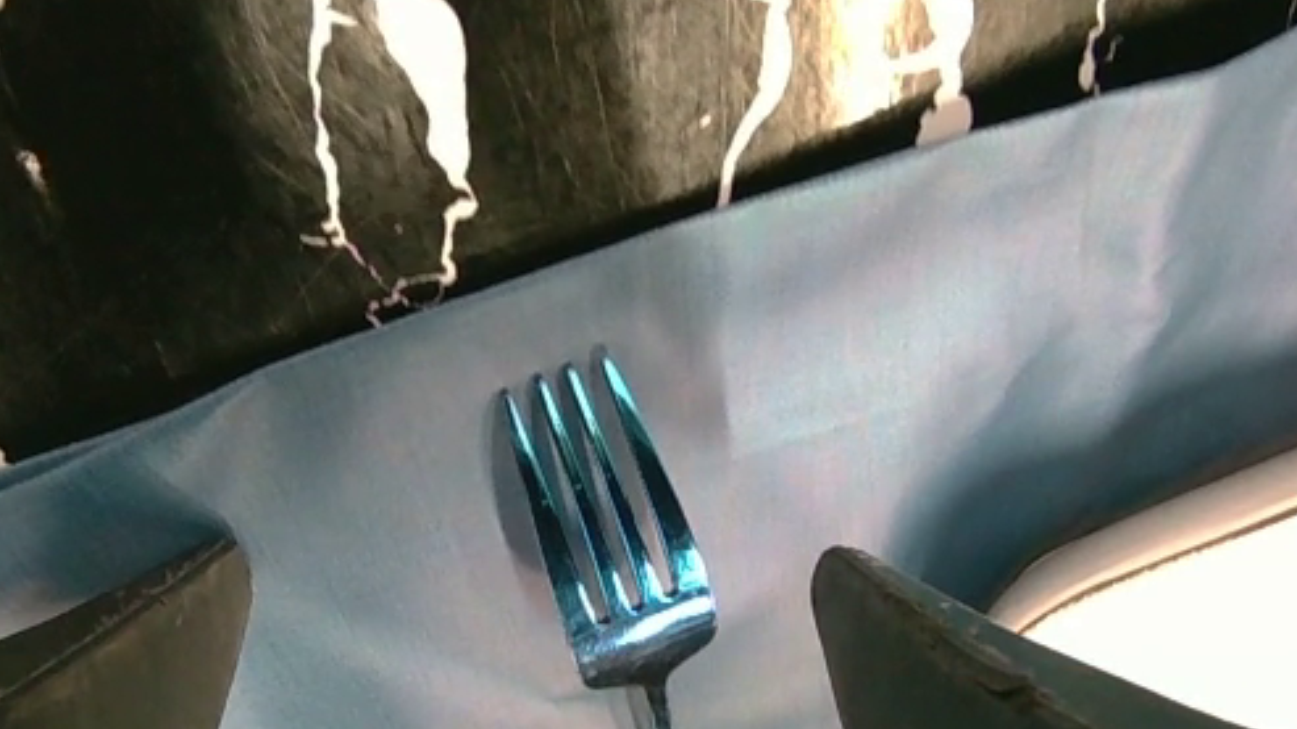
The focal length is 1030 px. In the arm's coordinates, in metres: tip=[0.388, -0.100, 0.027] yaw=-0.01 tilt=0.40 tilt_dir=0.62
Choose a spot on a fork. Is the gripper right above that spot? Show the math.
Fork: at (627, 646)
Going straight down, the gripper lands at: (494, 507)
Error right in the picture ≈ 0.016 m
Error up in the picture ≈ -0.019 m
Picture right, in the arm's axes = (cos(yaw), sin(yaw)) = (cos(-0.01), sin(-0.01)) = (1.000, -0.010)
Picture up, in the arm's axes = (-sin(yaw), cos(yaw)) = (0.010, 1.000)
Move = error right × picture right + error up × picture up = 0.016 × (1.000, -0.010) + (-0.019) × (0.010, 1.000) = (0.016, -0.019) m
Target = tip + move = (0.388, -0.100) + (0.016, -0.019) = (0.404, -0.119) m
Distance to move = √(0.016² + (-0.019)²) = 0.025 m
Lined up (within 0.02 m)? 0.025 ≥ 0.02, so no
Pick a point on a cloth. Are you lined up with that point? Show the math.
Cloth: at (937, 359)
Going straight down, the gripper lands at: (494, 507)
Error right in the picture ≈ 0.075 m
Error up in the picture ≈ 0.015 m
Picture right, in the arm's axes = (cos(yaw), sin(yaw)) = (cos(-0.01), sin(-0.01)) = (1.000, -0.010)
Picture up, in the arm's axes = (-sin(yaw), cos(yaw)) = (0.010, 1.000)
Move = error right × picture right + error up × picture up = 0.075 × (1.000, -0.010) + 0.015 × (0.010, 1.000) = (0.075, 0.014) m
Target = tip + move = (0.388, -0.100) + (0.075, 0.014) = (0.463, -0.086) m
Distance to move = √(0.075² + 0.014²) = 0.076 m
Lined up (within 0.02 m)? 0.076 ≥ 0.02, so no
